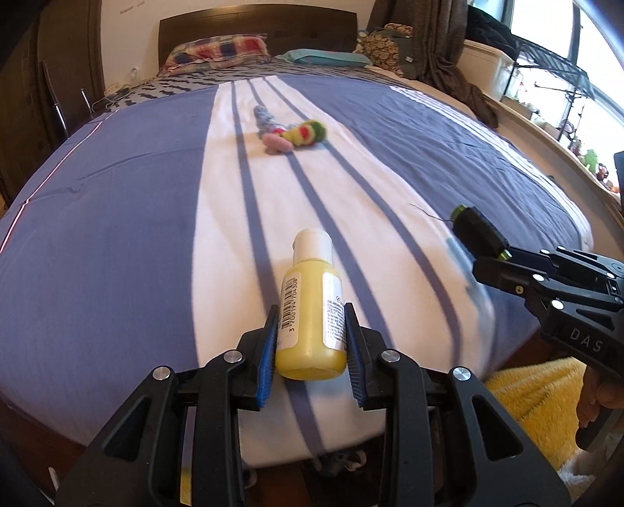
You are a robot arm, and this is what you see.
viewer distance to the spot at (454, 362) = 11.9 cm
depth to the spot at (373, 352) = 8.0 cm
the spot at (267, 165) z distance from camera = 23.6 cm
